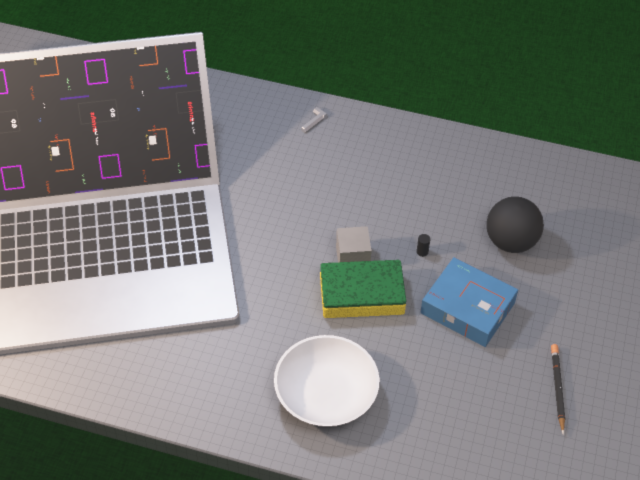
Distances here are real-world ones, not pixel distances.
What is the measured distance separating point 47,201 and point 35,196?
0.050ft

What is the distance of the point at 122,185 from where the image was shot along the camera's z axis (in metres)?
1.399

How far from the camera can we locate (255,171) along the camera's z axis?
4.746 ft

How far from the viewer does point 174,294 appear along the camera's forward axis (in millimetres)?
1314

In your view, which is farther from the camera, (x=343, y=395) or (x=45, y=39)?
(x=45, y=39)

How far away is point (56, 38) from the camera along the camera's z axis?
1593 mm

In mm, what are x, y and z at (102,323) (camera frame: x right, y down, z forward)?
(-243, 93, 1288)

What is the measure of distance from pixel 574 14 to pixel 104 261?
5.414ft

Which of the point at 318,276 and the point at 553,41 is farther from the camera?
the point at 553,41

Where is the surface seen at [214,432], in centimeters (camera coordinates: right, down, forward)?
(-11.2, 20.4, 121.9)

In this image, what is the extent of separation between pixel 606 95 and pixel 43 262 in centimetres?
152.7

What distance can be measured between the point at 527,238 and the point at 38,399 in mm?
576

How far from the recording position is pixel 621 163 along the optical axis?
146.3 cm

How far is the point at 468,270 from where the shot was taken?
1321mm

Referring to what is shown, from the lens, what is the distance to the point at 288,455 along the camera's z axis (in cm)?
120.3

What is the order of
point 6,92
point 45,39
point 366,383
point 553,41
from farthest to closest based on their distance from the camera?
1. point 553,41
2. point 45,39
3. point 6,92
4. point 366,383

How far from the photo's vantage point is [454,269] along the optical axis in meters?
1.321

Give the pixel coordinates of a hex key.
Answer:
[315, 119]

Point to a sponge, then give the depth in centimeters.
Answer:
(362, 288), 130.4 centimeters
